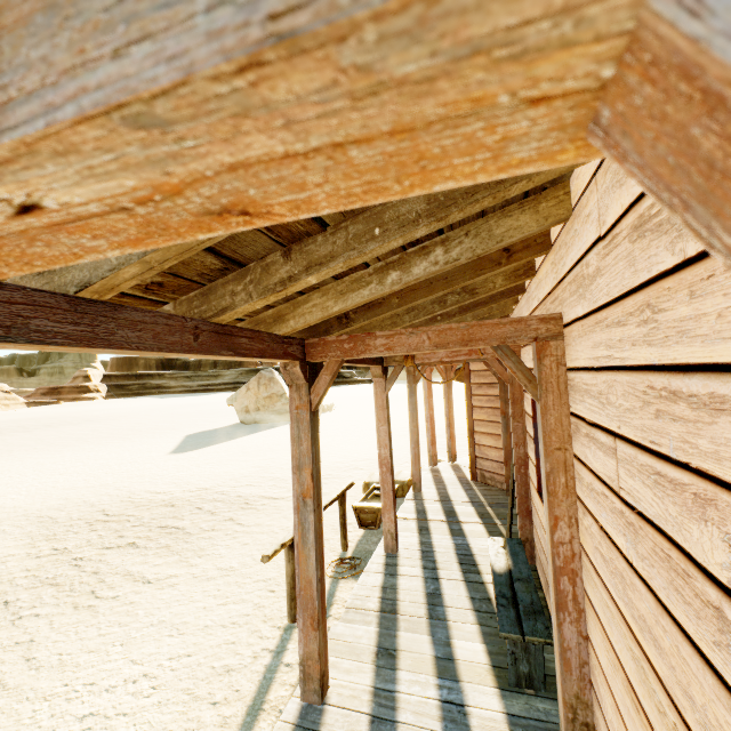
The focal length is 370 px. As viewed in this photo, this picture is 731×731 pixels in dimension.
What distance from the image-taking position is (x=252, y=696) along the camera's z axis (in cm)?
339

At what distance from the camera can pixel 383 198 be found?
0.32m

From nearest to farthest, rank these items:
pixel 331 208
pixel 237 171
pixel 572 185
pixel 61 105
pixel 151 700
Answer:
pixel 61 105 < pixel 237 171 < pixel 331 208 < pixel 572 185 < pixel 151 700

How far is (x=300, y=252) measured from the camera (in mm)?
1689

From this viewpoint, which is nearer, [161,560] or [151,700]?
[151,700]

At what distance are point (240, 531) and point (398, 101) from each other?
8.14 metres

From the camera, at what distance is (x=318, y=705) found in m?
2.78

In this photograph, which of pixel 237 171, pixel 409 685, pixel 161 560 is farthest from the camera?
pixel 161 560

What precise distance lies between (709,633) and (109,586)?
7013 mm

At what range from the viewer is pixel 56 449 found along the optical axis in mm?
19250

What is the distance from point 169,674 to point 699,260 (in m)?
5.22

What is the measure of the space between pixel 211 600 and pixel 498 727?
3.91m

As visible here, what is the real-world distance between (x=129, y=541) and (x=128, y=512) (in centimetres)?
205

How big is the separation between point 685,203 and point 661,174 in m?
0.02

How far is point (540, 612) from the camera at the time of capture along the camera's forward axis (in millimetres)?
3023

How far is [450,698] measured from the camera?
109 inches

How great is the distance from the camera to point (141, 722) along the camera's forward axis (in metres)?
3.20

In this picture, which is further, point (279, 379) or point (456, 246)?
point (279, 379)

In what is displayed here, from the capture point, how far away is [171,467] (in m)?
13.2

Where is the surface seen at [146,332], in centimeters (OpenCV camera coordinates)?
(-88, -13, 148)

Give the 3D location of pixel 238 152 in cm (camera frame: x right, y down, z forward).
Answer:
(-9, -14, 25)

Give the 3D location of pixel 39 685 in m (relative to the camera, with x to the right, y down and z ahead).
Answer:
(-3.27, 3.21, 3.66)

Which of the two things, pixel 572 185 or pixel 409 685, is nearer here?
pixel 572 185
